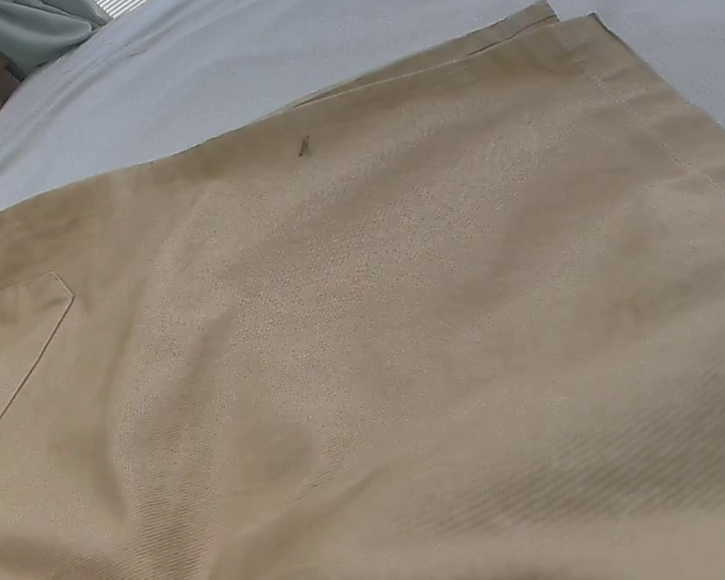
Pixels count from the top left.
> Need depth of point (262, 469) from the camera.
~3.9 inches
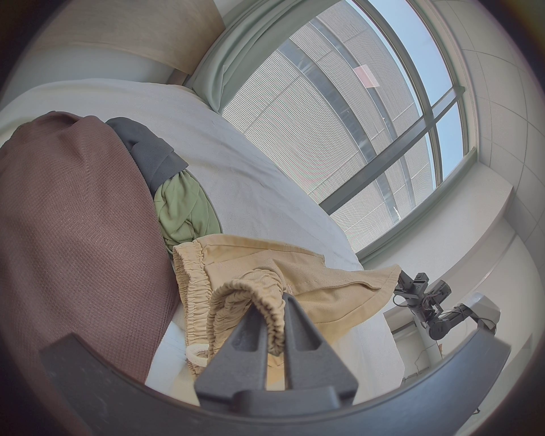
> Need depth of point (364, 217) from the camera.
~63.3 inches
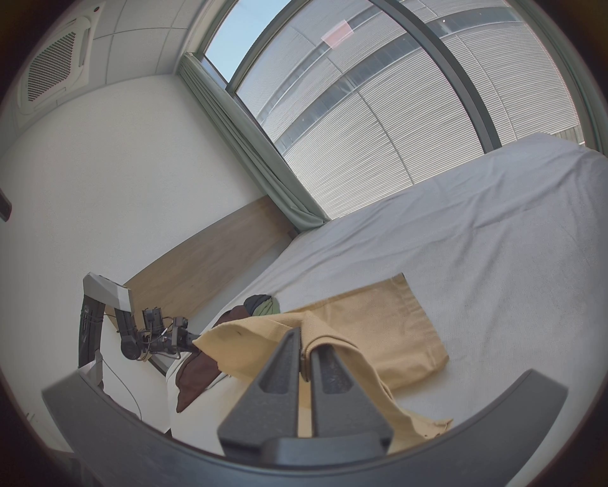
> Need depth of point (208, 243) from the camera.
~39.6 inches
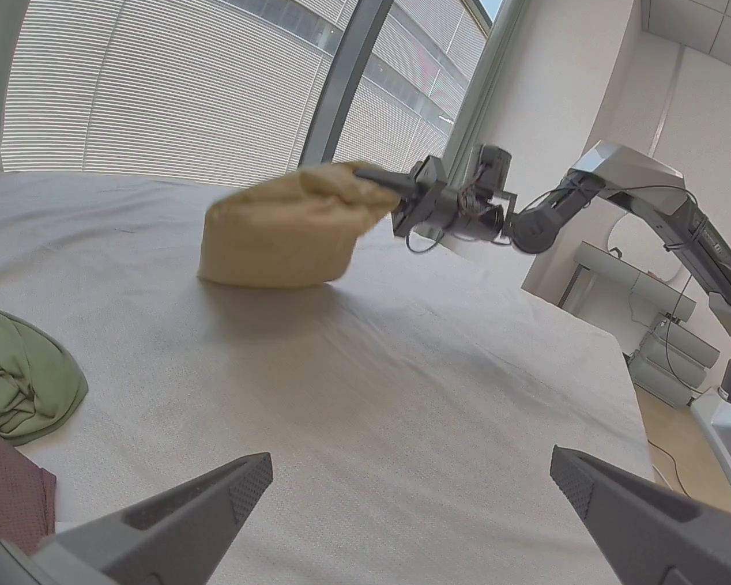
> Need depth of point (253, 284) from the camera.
~15.8 inches
